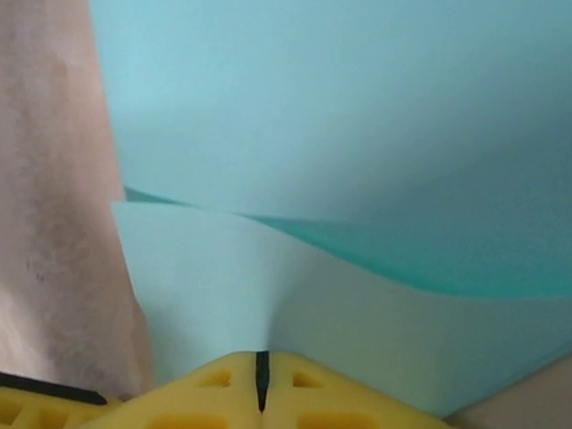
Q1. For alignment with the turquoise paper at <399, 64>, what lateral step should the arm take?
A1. 1.7 cm to the right

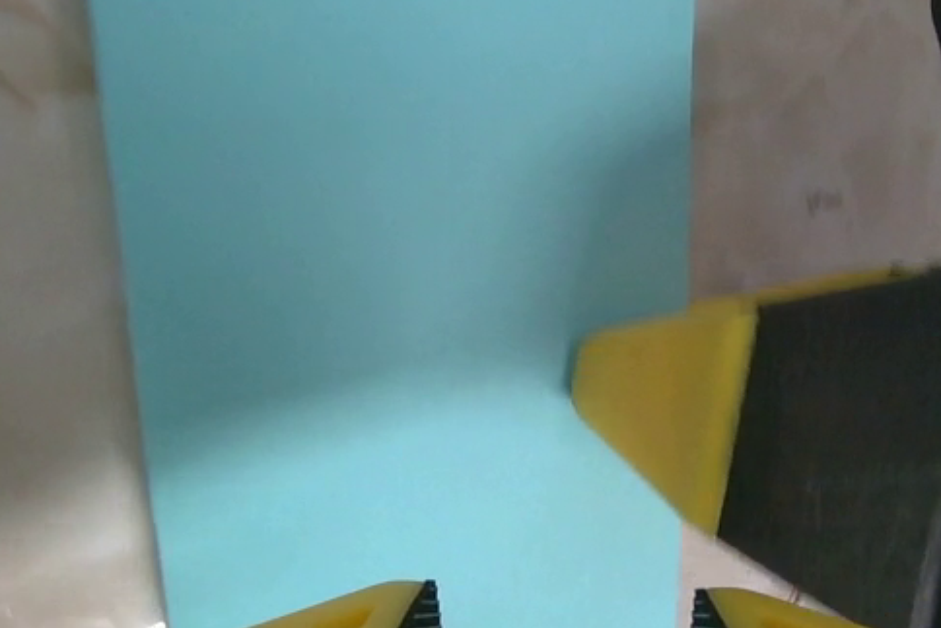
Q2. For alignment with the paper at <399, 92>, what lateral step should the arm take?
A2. 2.9 cm to the left

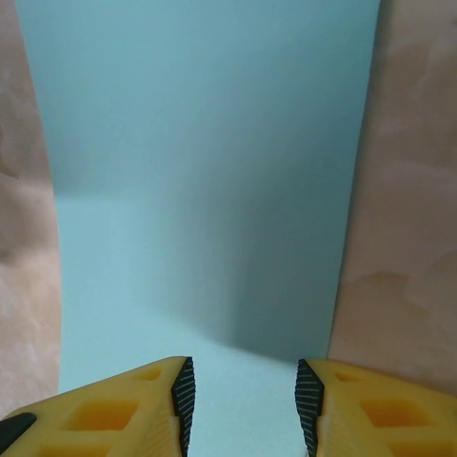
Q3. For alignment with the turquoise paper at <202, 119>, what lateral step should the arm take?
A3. 1.1 cm to the left

